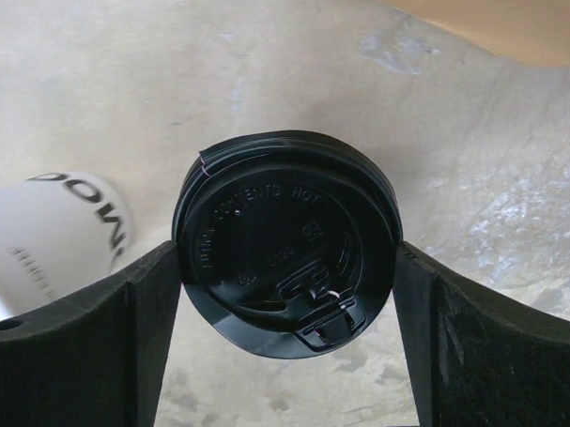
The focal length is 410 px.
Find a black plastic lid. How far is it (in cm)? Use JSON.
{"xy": [287, 231], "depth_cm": 14.3}
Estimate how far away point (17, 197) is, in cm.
18.4
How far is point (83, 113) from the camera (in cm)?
22.3
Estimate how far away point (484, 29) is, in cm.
18.8
